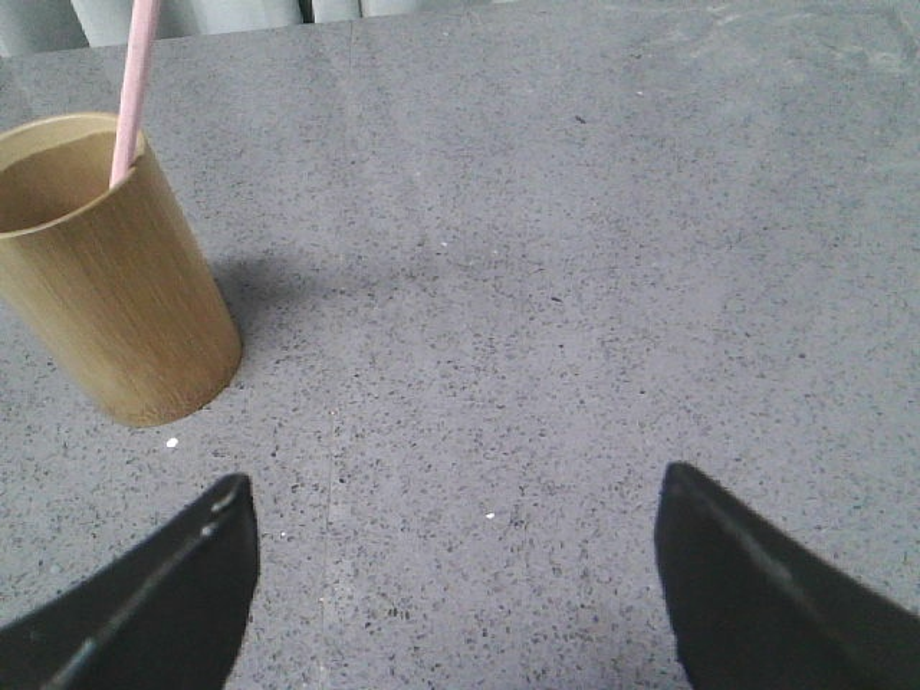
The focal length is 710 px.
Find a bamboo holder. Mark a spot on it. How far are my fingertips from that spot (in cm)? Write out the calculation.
Where the fingertips would meet: pixel (473, 522), depth ~ 11.7 cm
Bamboo holder: pixel (104, 269), depth ~ 28.0 cm
Forward = object depth - fingertip depth = 28.0 - 11.7 = 16.3 cm
Right of the fingertips ~ -14.1 cm
Down from the fingertips ~ -5.5 cm
Total distance = sqrt(forward**2 + right**2 + down**2) = sqrt(16.3**2 + (-14.1)**2 + (-5.5)**2) = 22.2 cm
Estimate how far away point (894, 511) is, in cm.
29.8
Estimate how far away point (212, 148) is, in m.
0.513
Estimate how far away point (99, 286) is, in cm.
28.4
